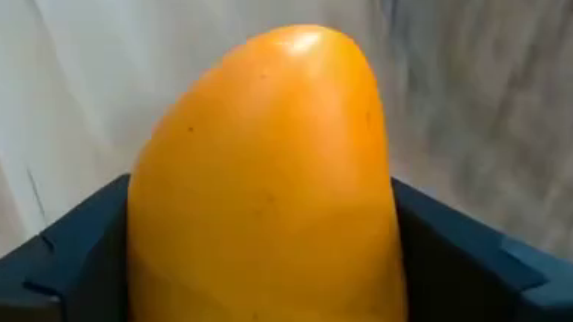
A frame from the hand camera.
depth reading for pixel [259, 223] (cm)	7.8
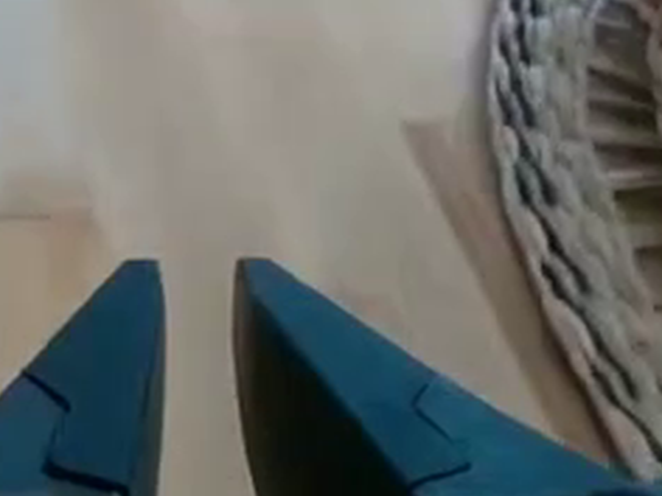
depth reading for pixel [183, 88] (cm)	24.1
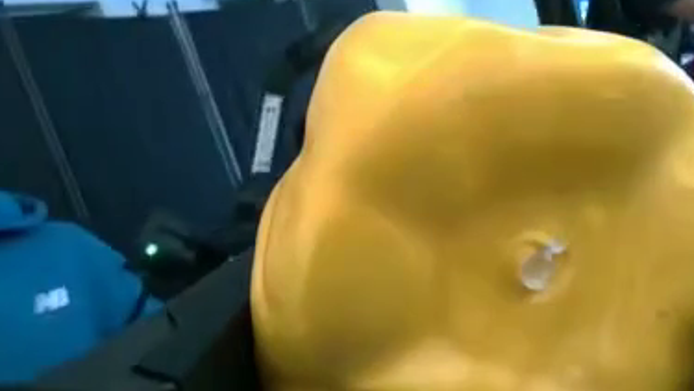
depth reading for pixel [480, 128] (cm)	6.9
